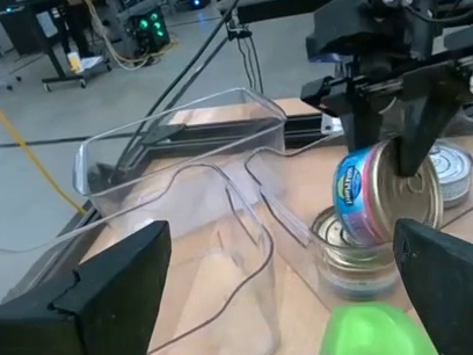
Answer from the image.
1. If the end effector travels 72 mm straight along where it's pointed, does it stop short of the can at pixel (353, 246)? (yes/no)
yes
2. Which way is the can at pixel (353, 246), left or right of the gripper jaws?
right
